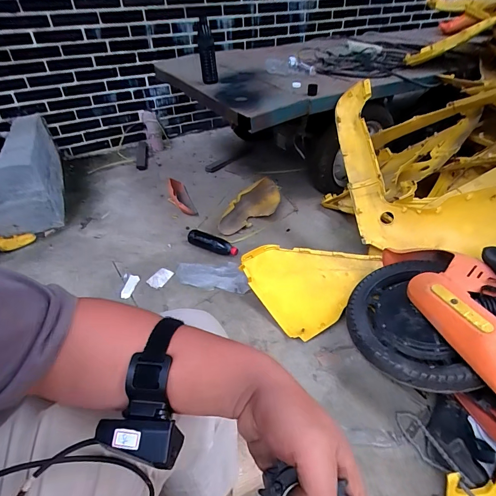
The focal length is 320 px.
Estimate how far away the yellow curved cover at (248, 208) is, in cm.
142.1
